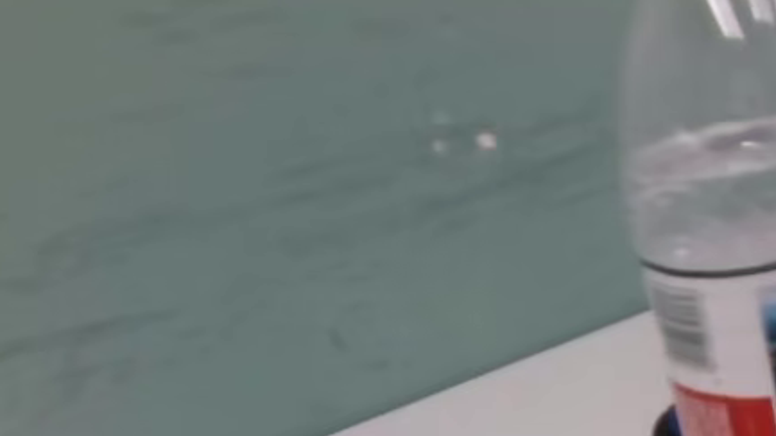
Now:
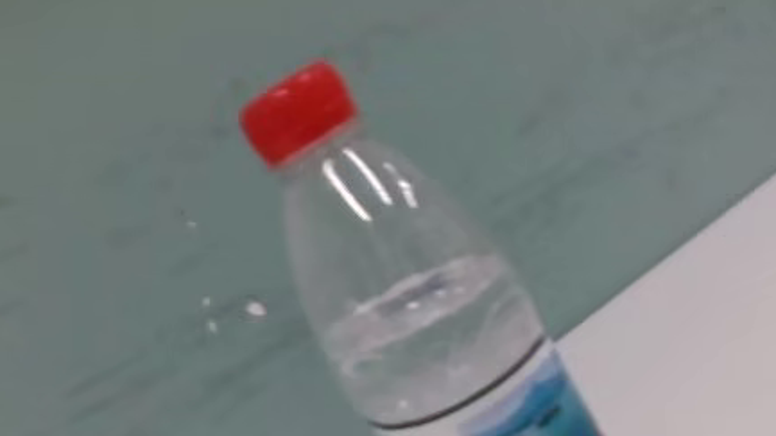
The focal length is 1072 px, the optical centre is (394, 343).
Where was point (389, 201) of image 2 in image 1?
[767, 20]
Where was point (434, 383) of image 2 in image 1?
[748, 236]
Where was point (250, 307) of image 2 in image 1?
[480, 137]
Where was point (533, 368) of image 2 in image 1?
out of view
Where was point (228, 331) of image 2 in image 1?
[454, 155]
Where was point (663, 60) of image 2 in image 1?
out of view
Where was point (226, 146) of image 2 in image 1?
out of view
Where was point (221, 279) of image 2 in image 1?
[462, 99]
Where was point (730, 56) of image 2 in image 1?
out of view
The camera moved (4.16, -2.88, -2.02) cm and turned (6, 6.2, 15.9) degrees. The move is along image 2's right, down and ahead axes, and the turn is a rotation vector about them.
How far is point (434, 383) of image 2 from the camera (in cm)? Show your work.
Match in image 1: (748, 236)
Lens distortion: small
Corrected for the turn = (748, 236) rotated by (-6, -6.2, -15.9) degrees = (596, 275)
Parallax in x = 596 - 434 = 162 px
Pixels from centre = 596 - 394 = 202 px
Depth = (focal length * move right - pixels from centre * move ahead) / parallax = (1072 * 4.16 - 202 * (-2.02)) / 162 = (4459.52 - (-408.04)) / 162 = 4867.56 / 162 = 30.0 cm
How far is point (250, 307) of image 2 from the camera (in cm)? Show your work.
Match in image 1: (480, 137)
Lens distortion: small
Corrected for the turn = (480, 137) rotated by (-6, -6.2, -15.9) degrees = (321, 251)
Parallax in x = 321 - 250 = 71 px
Pixels from centre = 321 - 394 = -73 px
Depth = (focal length * move right - pixels from centre * move ahead) / parallax = (1072 * 4.16 - (-73) * (-2.02)) / 71 = (4459.52 - 147.46) / 71 = 4312.06 / 71 = 60.7 cm
